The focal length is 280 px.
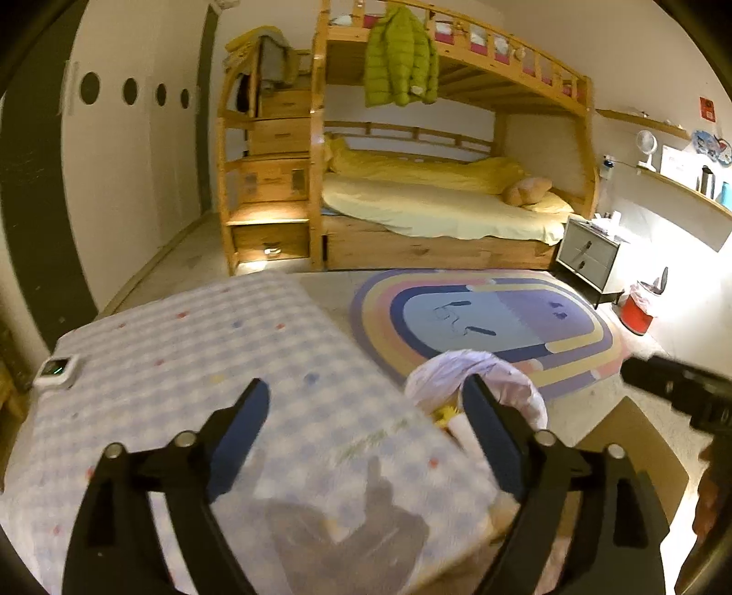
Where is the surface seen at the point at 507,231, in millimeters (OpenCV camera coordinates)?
(809, -443, 1417)

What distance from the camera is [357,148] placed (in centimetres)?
230.3

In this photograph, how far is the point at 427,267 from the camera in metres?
1.462

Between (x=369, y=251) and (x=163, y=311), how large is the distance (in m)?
1.114

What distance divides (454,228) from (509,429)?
142.3 cm

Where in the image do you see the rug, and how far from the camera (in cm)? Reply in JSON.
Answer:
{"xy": [494, 321], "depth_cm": 111.9}

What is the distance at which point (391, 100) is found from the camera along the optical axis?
1.063 metres

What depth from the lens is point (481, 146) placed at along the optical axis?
2425mm

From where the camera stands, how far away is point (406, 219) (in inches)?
50.79

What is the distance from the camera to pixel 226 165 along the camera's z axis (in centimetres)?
108.2

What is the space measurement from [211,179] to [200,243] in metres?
0.949

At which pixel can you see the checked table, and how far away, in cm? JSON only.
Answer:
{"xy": [183, 348], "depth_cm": 28.8}

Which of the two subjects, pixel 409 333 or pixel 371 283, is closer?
pixel 409 333

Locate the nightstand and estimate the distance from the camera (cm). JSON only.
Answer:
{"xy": [590, 256], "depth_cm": 126.5}

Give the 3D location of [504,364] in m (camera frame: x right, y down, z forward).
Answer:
(0.280, 0.111, 0.512)

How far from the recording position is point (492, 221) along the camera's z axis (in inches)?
54.54

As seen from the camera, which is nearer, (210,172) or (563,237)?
(563,237)

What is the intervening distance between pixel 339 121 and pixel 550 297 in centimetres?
223.1

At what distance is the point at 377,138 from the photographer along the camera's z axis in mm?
2282

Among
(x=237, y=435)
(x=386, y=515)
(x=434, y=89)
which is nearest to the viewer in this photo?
(x=237, y=435)
